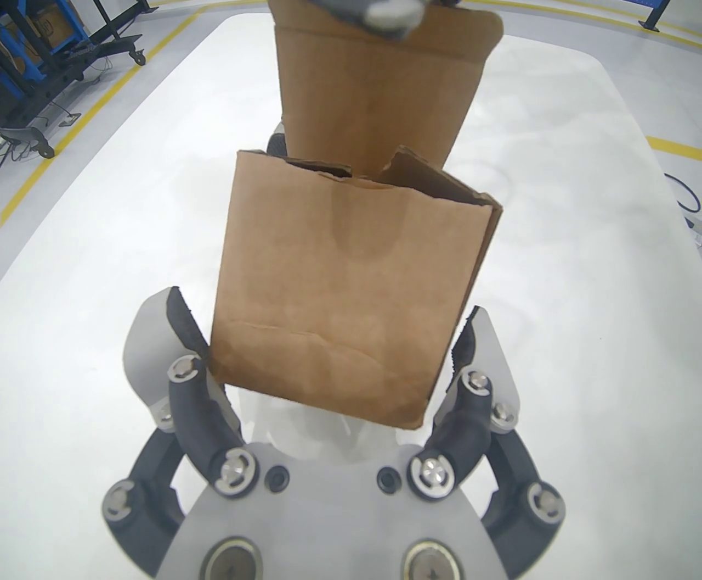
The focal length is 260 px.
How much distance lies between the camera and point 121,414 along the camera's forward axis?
154 millimetres

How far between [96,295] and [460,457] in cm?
25.3

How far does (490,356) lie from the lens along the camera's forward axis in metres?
0.094

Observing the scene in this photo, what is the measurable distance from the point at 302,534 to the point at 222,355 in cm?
6.4

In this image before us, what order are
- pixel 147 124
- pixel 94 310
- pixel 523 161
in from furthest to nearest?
1. pixel 147 124
2. pixel 523 161
3. pixel 94 310

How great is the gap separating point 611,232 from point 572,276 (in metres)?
0.069

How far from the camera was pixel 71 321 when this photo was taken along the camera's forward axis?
18.3 cm

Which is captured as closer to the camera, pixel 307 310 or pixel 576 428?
pixel 307 310

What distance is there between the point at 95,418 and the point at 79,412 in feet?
0.046

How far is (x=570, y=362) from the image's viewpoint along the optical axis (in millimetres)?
161

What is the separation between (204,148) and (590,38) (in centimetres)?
293.6

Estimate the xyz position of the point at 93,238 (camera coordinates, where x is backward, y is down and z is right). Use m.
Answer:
(-0.216, -0.049, -0.210)

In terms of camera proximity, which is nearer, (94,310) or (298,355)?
(298,355)

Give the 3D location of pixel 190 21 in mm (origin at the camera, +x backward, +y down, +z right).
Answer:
(-2031, -2336, -1237)

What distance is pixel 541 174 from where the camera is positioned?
0.765ft

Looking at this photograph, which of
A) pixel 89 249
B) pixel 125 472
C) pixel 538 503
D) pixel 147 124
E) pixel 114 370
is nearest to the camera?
pixel 538 503

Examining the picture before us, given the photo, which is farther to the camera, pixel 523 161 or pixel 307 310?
pixel 523 161

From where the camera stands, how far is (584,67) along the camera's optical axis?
323 millimetres

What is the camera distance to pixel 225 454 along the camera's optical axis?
0.199ft

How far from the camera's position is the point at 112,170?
25.2 cm

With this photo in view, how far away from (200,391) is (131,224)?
0.220m

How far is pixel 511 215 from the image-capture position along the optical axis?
8.40 inches

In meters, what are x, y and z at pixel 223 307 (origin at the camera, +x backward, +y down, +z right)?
(-0.097, 0.005, -0.042)
